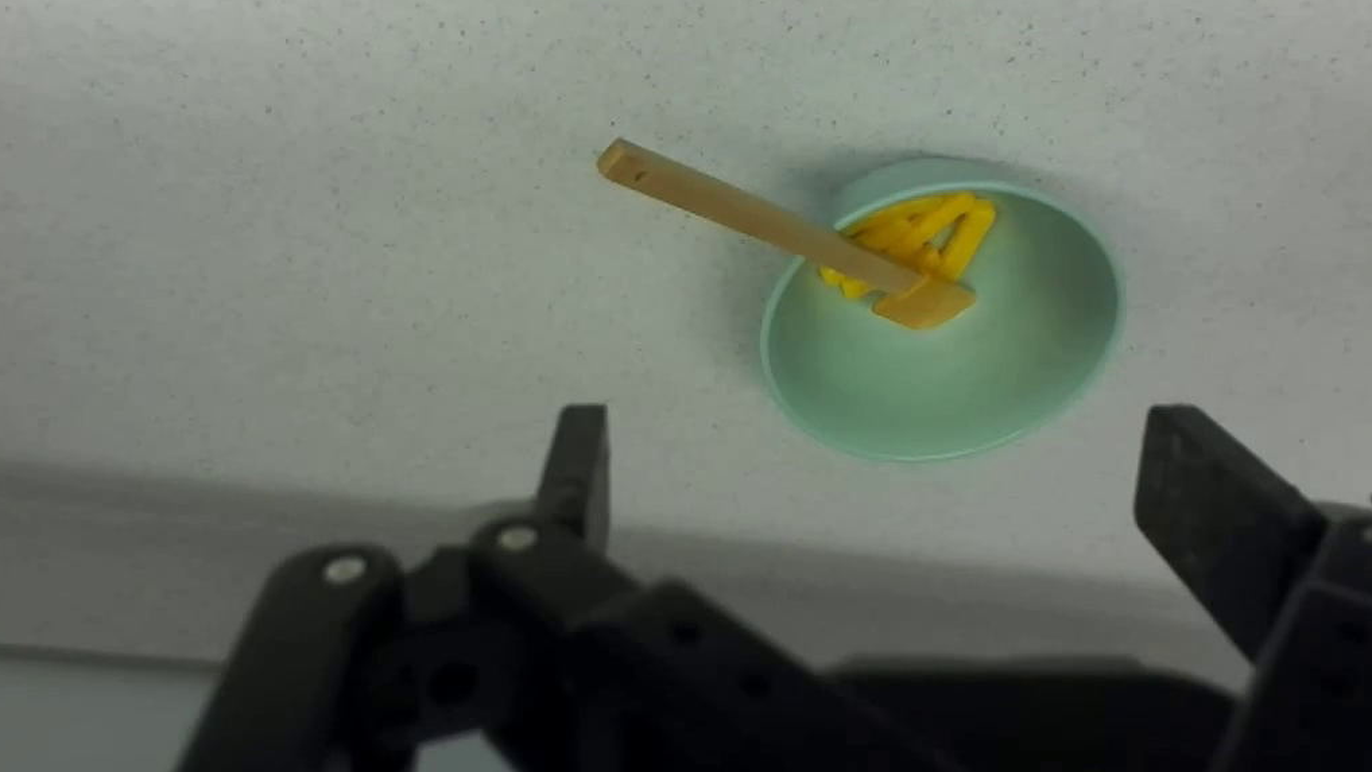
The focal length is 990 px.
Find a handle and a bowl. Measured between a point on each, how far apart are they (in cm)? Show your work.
Handle: pixel (628, 165), depth: about 31.5 cm
Bowl: pixel (905, 394), depth: about 53.7 cm
Offset in the image plane: about 16.6 cm
Depth offset = 53.7 - 31.5 = 22.2 cm
Total distance = sqrt(offset in the image plane^2 + depth offset^2) = sqrt(16.6^2 + 22.2^2) = 27.7 cm
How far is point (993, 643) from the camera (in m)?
0.701
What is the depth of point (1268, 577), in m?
0.125
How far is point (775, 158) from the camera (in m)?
0.496
